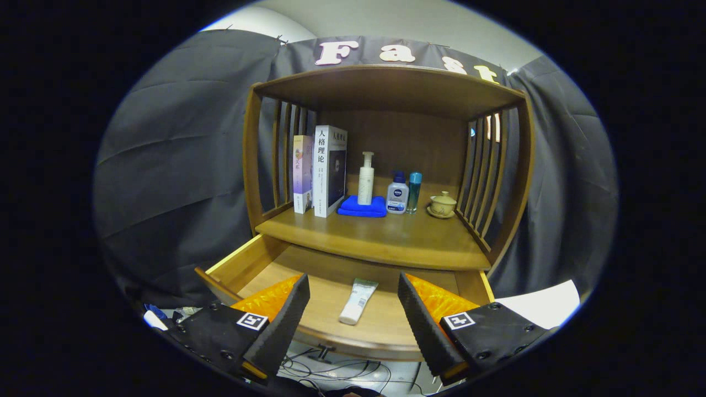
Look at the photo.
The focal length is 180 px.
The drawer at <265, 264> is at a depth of 0.392 metres.
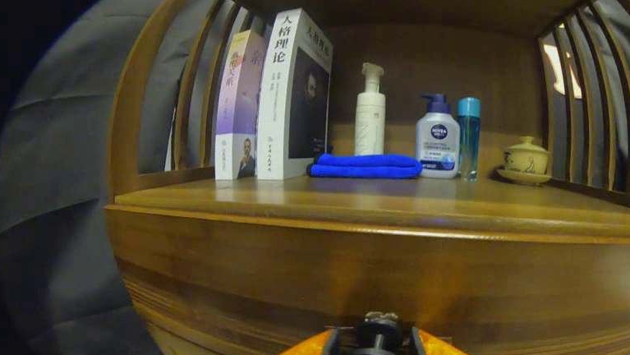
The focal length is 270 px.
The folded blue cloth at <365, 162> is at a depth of 0.318 metres.
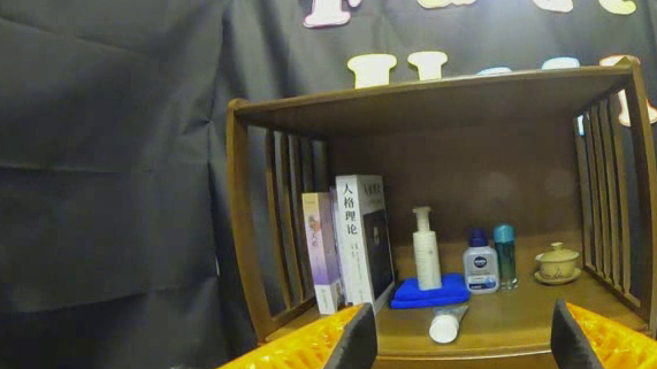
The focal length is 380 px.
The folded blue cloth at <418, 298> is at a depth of 0.606 metres.
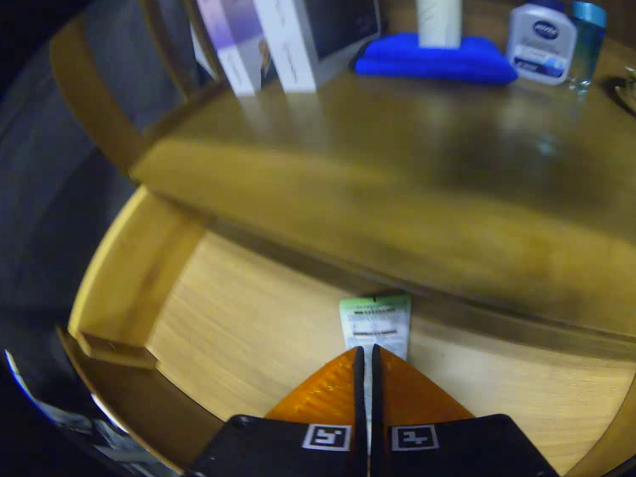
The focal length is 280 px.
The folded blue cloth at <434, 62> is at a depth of 0.167 metres.
